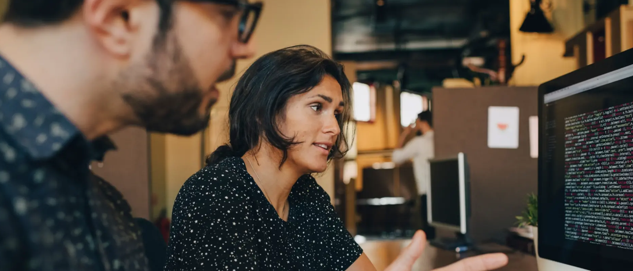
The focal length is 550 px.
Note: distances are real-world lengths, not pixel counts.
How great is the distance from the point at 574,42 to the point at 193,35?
10.7 ft

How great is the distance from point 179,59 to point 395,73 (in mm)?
11660

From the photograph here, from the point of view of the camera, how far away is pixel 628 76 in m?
0.83

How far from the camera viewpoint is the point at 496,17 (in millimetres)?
7620

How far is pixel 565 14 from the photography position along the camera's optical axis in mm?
3976

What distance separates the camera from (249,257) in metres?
0.89

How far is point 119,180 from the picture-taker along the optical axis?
2.70 metres

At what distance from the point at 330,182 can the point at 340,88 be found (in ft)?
9.16

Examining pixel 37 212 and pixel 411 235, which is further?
pixel 411 235

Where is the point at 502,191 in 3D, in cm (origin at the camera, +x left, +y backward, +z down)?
(-83, -245, 25)

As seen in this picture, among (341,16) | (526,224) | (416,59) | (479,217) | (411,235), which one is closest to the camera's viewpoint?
(526,224)

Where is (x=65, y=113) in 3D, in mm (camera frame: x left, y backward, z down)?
(152, -334, -14)

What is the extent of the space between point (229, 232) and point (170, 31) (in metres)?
0.60

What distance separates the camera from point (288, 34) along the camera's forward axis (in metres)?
4.09

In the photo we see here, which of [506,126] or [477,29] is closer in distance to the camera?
[506,126]

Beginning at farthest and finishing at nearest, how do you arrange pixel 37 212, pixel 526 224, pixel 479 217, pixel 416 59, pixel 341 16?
pixel 416 59, pixel 341 16, pixel 479 217, pixel 526 224, pixel 37 212

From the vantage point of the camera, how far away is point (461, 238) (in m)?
2.16

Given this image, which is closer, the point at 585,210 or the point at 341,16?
the point at 585,210

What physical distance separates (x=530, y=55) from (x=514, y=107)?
1.77 meters

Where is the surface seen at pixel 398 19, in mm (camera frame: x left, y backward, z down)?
(-1196, -8085, -1696)

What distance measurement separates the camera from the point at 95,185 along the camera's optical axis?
0.38 meters

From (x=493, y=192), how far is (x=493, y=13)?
5.67 meters

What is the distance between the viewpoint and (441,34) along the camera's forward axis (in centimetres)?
899
